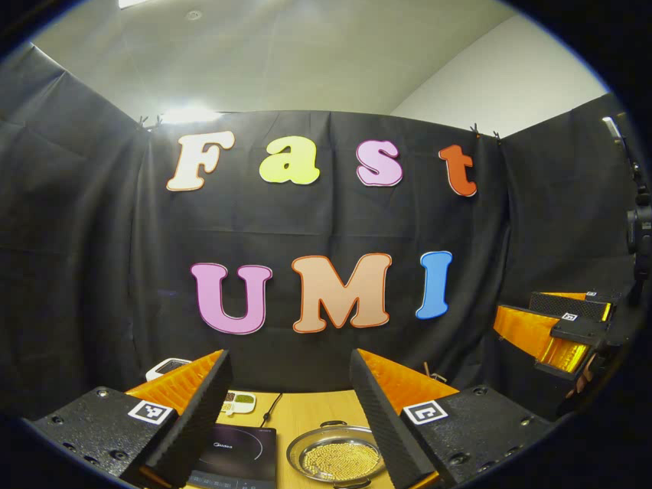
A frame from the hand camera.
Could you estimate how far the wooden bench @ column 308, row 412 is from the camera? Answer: That's 68.9 cm.
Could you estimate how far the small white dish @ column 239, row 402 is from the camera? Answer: That's 69.7 cm.
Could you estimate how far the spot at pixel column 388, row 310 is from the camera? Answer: That's 87.0 cm.
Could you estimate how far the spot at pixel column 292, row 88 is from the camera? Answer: That's 194.8 cm.
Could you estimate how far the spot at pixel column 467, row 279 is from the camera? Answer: That's 89.3 cm.
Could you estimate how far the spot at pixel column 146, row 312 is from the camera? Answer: That's 78.3 cm.
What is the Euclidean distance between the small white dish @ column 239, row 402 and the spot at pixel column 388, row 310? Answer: Best guess: 69.0 cm.
